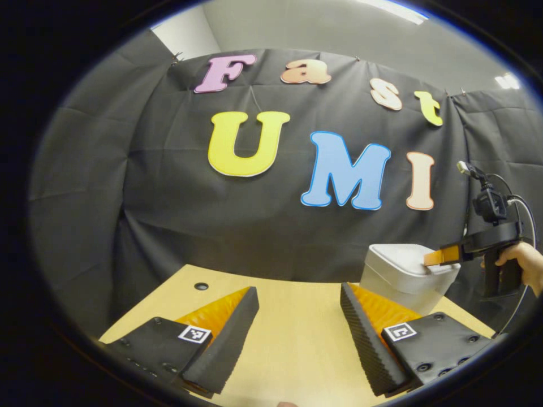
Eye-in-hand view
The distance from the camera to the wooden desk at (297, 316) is 18 in.
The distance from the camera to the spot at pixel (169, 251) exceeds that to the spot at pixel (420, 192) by 9 in.
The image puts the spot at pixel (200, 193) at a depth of 26 in.
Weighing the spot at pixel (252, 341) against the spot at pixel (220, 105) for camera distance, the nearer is the spot at pixel (252, 341).
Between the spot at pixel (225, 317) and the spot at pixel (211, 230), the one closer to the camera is the spot at pixel (225, 317).
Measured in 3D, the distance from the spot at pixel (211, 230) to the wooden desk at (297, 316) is 19 in.
